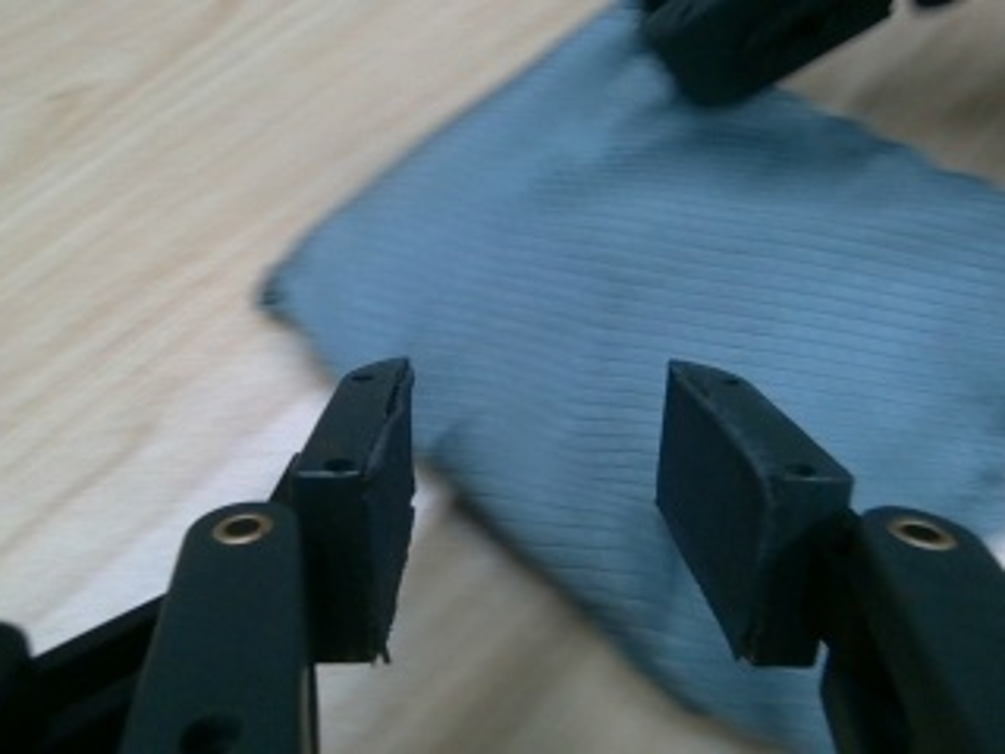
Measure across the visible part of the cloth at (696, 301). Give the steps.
Real span ≈ 13.1 cm
Edges: (467, 113), (974, 530)
Apparent span = √((974 - 467)² + (530 - 113)²) = 656 px
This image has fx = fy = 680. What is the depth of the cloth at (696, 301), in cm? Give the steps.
Depth = focal length × real span / apparent span = 680 × 13.1 / 656 = 13.6 cm
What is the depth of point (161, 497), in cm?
12.2
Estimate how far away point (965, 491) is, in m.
0.117
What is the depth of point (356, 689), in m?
0.107
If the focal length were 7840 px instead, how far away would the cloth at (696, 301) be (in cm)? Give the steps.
Depth = focal length × real span / apparent span = 7840 × 13.1 / 656 = 156.6 cm
